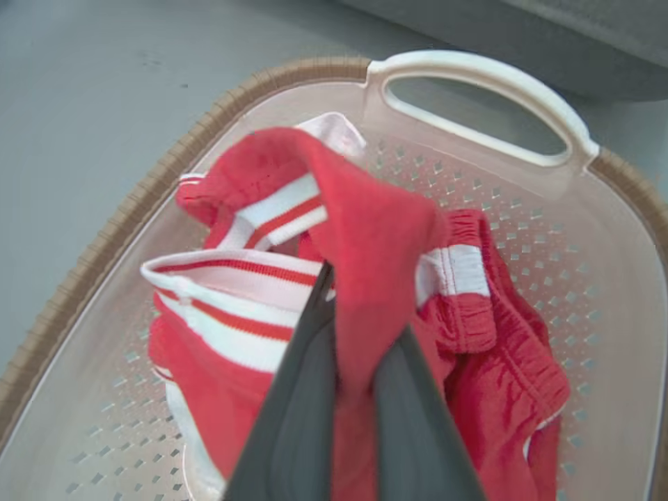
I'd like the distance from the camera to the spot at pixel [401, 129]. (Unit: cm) It's 20.2 cm away.
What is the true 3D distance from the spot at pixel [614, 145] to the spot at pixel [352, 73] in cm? Approximately 33.4 cm.
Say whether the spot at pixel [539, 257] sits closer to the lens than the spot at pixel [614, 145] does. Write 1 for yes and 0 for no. 1
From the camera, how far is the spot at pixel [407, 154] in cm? Around 21.4 cm.
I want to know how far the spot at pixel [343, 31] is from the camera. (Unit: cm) The depth is 40.5 cm.
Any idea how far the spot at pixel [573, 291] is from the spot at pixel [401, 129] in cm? Somewhere around 13.5 cm.
